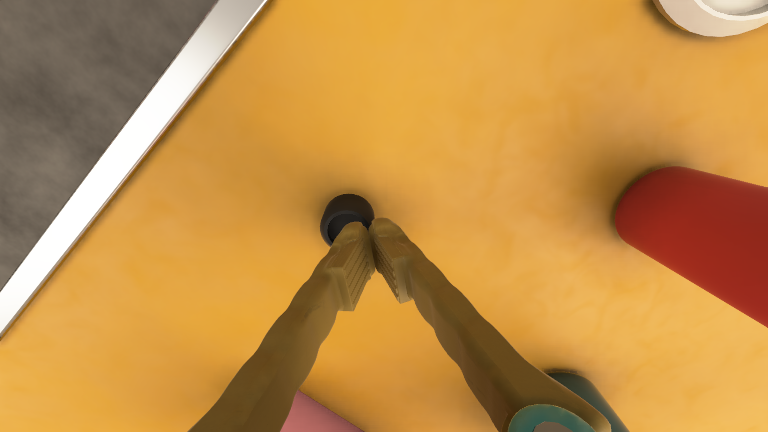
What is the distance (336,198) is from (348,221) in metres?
0.019

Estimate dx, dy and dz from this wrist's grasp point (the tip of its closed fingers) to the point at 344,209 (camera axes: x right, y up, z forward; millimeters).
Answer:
(-16, 20, 3)

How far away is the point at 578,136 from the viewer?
0.190m

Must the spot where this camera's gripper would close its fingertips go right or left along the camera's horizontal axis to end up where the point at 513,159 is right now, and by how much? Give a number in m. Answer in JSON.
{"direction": "right", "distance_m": 0.090}

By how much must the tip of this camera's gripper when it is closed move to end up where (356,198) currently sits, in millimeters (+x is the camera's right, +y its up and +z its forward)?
(-10, 27, 16)

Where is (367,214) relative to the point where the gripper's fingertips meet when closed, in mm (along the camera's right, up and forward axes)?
(-3, 17, 7)

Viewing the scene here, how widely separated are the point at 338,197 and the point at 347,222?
0.062ft

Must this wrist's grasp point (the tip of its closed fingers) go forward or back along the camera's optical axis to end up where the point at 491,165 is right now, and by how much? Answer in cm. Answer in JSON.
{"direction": "forward", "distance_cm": 1.9}

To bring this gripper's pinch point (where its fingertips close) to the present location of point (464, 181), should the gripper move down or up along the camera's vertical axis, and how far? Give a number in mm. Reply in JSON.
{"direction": "up", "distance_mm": 39}

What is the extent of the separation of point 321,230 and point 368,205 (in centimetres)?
3.4

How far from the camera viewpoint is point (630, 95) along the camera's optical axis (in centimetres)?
18.2

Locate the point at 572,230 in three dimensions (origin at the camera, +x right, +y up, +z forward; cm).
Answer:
(13.4, -1.0, 21.6)

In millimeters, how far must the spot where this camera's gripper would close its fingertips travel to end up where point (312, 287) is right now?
57

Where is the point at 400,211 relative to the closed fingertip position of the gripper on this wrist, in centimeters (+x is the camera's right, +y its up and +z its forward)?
(1.8, 1.9, 2.8)

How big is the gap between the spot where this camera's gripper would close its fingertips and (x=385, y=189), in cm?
4.1

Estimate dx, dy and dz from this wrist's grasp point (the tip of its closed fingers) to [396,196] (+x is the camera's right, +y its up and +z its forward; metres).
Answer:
(0.015, 0.029, 0.024)

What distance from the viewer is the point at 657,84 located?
0.180 metres

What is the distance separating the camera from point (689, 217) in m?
0.162

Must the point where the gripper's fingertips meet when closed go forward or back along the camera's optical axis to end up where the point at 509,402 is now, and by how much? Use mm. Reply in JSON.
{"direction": "back", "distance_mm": 104}

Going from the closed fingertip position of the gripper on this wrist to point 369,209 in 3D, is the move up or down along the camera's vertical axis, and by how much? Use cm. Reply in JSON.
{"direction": "up", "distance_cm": 2.0}
